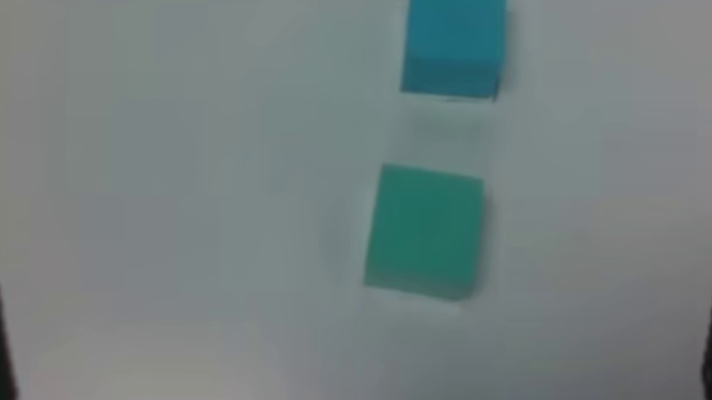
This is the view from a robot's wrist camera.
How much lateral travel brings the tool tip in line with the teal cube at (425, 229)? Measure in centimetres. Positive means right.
+4.1
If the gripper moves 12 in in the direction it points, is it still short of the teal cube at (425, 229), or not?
no
